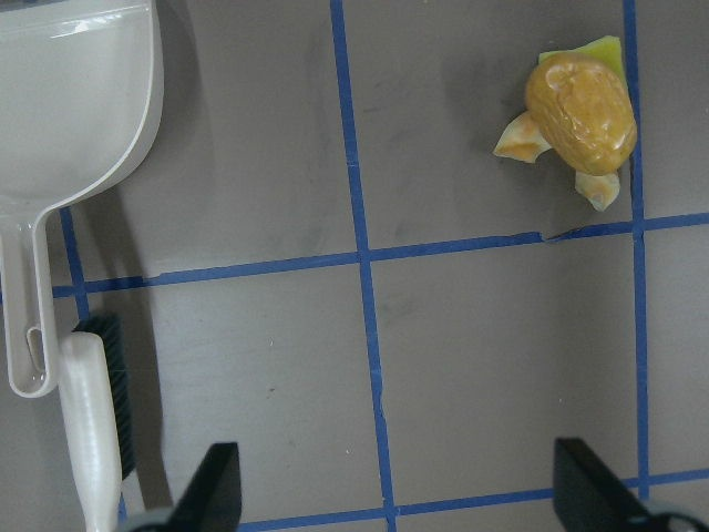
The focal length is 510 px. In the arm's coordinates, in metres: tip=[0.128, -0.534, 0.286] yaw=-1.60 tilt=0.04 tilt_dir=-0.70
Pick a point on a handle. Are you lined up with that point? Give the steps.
Handle: at (28, 305)
Spot straight below the gripper: (365, 311)
Error right in the picture ≈ -0.241 m
Error up in the picture ≈ 0.023 m
Picture right, in the arm's axes = (cos(yaw), sin(yaw)) = (cos(-1.60), sin(-1.60)) = (-0.029, -1.000)
Picture up, in the arm's axes = (-sin(yaw), cos(yaw)) = (1.000, -0.029)
Move = error right × picture right + error up × picture up = -0.241 × (-0.029, -1.000) + 0.023 × (1.000, -0.029) = (0.030, 0.240) m
New position = tip + move = (0.128, -0.534) + (0.030, 0.240) = (0.158, -0.294) m
Distance to move = √(0.030² + 0.240²) = 0.242 m
Lined up (within 0.02 m)? 0.242 ≥ 0.02, so no
